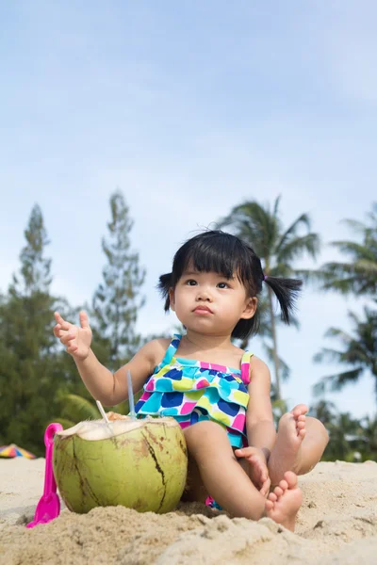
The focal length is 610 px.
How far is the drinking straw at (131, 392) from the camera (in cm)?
254.1
